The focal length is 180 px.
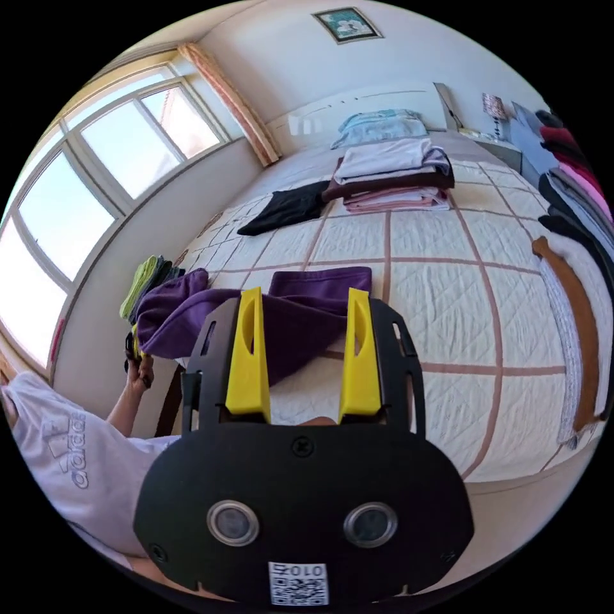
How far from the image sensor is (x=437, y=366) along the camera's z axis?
0.19 m

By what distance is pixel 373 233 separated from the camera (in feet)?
1.19

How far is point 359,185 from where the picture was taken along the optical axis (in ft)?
1.15

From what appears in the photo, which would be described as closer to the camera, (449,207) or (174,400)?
(449,207)

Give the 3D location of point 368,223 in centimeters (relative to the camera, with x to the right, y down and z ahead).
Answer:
(15.1, -22.1, 39.2)

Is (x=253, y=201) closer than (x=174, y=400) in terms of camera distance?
Yes

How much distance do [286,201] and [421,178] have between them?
1.622 feet

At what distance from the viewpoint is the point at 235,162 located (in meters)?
1.29

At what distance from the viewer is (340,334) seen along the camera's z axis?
26.7cm

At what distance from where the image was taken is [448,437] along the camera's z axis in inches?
5.67

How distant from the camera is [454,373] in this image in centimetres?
17.5

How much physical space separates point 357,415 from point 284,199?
30.69 inches

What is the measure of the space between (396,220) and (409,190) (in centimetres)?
8.4

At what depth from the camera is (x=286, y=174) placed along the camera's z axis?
42.10 inches

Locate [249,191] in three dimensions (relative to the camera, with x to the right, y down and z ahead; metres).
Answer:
(-0.450, -0.976, 1.196)

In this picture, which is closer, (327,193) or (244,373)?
(244,373)

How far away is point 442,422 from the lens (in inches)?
6.16

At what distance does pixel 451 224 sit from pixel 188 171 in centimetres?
173.4

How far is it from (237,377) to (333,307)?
0.23m

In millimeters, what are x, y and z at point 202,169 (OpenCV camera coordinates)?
(-880, -1227, 1067)

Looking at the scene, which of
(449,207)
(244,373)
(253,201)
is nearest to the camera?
(244,373)

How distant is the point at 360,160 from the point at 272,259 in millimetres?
358

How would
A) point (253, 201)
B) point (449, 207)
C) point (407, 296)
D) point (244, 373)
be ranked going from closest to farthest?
point (244, 373), point (407, 296), point (449, 207), point (253, 201)
